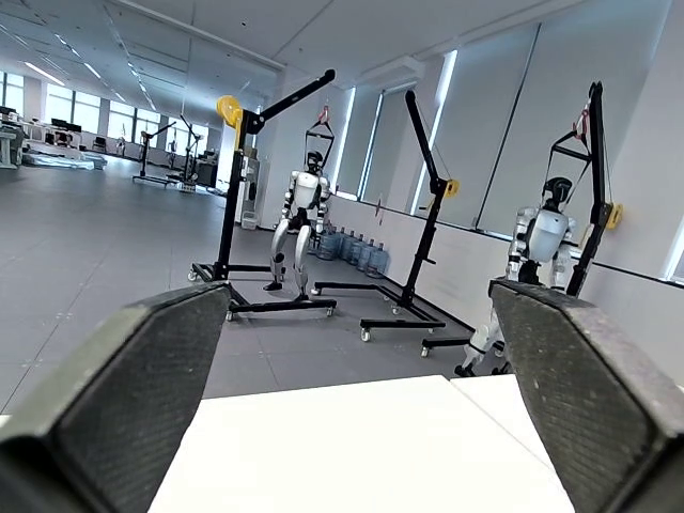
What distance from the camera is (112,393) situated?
0.054 meters

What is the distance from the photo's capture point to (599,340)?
0.061 m

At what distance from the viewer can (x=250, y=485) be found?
28.3 centimetres

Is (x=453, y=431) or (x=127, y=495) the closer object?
(x=127, y=495)

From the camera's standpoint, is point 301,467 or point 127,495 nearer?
point 127,495

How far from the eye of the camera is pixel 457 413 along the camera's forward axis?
17.89 inches

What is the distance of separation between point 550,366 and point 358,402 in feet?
1.276

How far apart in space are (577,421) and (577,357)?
0.041 feet

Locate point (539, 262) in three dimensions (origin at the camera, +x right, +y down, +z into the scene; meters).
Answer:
(0.891, -0.047, 1.571)

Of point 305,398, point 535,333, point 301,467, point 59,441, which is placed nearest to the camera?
point 59,441

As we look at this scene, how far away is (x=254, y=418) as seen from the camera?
0.360m

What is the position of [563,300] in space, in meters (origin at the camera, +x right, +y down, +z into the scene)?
(0.046, 0.006, 0.072)

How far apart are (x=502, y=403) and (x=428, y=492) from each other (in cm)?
24.6

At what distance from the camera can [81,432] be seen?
0.048m

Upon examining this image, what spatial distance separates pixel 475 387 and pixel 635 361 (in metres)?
0.533

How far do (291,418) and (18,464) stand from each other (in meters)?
0.361

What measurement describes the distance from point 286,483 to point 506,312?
289mm

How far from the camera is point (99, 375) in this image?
5.3cm

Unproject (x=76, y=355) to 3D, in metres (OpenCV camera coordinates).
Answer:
(-0.048, 0.014, 0.056)

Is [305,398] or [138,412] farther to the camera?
[305,398]

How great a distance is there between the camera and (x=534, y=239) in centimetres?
153.7

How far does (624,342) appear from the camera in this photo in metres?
0.060

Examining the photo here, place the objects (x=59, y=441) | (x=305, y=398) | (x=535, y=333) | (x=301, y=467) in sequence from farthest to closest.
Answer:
(x=305, y=398) > (x=301, y=467) > (x=535, y=333) > (x=59, y=441)
